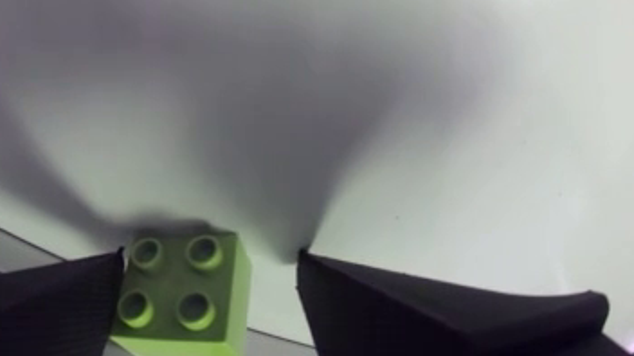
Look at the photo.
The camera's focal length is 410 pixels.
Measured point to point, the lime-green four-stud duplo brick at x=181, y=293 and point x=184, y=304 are 0.5 cm apart.
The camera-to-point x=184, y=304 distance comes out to 9.7 cm.
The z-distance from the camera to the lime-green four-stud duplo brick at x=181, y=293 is 10.2 cm.
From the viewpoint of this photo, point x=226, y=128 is 7.9 cm away.
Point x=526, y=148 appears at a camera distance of 8.9 cm.
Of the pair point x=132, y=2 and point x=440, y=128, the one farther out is point x=440, y=128.
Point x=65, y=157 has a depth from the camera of 8.2 cm.
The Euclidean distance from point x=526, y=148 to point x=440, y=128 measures 2.6 cm.
